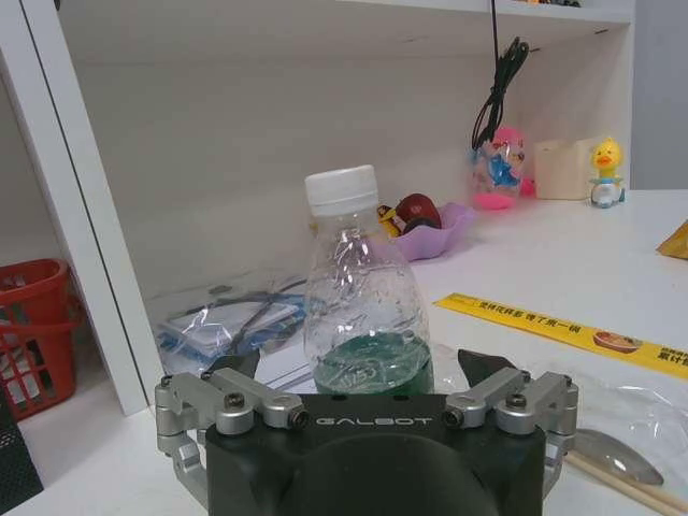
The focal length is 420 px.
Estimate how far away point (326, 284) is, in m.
0.189
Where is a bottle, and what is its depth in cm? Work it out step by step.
Position in the image: (367, 335)
Edges: (306, 288), (413, 277)
Size in pixels = √((413 - 306)² + (288 - 277)²) = 108 px
True size ≈ 5.0 cm
Distance from the camera = focal length · true size / size in pixels = 420 · 5.0 / 108 = 19.4 cm
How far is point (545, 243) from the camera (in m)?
0.636
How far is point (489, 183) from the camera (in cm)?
89.0
